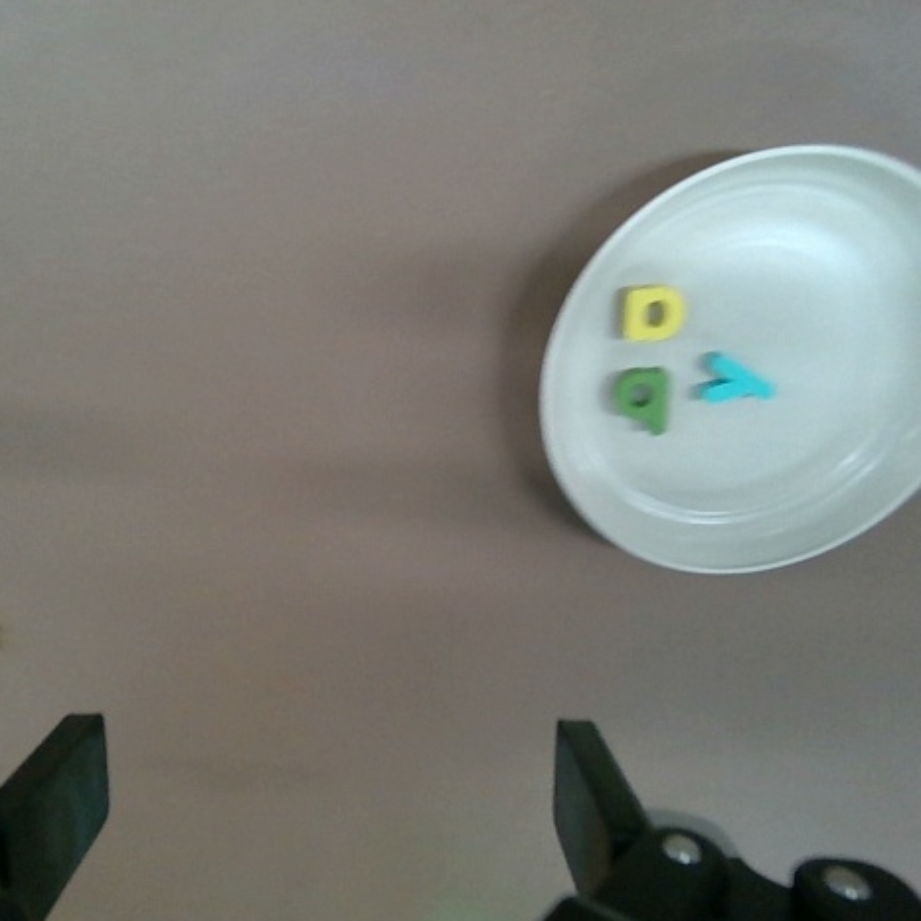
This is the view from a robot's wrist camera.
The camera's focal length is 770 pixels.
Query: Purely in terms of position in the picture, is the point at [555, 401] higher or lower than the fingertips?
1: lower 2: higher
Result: 2: higher
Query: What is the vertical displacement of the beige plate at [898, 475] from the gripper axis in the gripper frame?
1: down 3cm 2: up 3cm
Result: 2: up 3cm
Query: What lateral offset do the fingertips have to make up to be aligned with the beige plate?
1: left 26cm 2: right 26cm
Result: 2: right 26cm
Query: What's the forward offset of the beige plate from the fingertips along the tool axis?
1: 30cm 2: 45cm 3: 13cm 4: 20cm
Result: 4: 20cm
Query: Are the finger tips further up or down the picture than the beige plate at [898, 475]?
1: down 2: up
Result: 1: down
